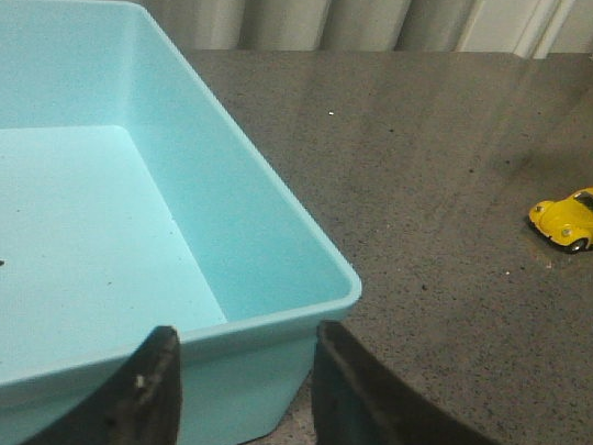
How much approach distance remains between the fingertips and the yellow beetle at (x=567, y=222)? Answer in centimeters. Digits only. 33.1
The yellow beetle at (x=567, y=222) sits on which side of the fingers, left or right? right
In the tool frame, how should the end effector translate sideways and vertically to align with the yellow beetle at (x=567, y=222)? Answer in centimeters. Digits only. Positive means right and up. 27.3, -7.9
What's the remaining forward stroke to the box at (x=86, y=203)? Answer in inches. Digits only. 10.2
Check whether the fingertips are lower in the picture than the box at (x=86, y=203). yes
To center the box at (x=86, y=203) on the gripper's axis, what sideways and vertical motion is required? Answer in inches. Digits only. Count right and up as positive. -4.2, -1.5
